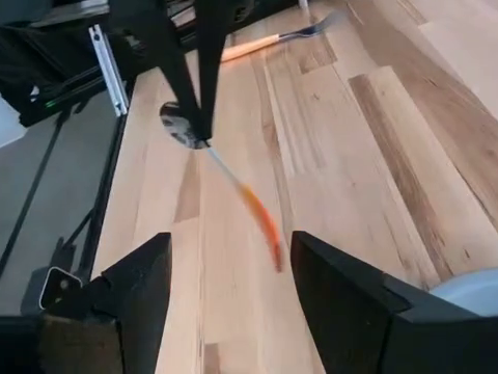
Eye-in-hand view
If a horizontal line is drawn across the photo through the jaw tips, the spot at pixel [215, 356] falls below it.
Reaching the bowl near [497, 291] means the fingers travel 6.3in right, 2.7in down and 2.6in forward.
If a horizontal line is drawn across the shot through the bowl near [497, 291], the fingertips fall above it.
